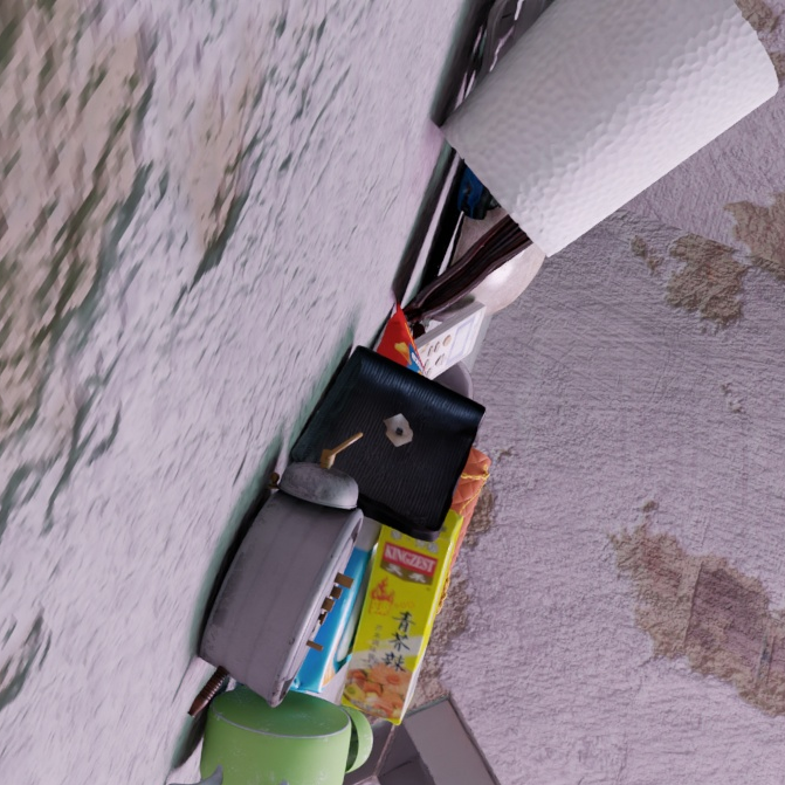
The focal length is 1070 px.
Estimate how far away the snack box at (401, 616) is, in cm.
62.9
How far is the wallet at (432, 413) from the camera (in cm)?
60.1
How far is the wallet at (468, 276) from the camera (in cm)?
76.1
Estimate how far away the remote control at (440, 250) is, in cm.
89.1
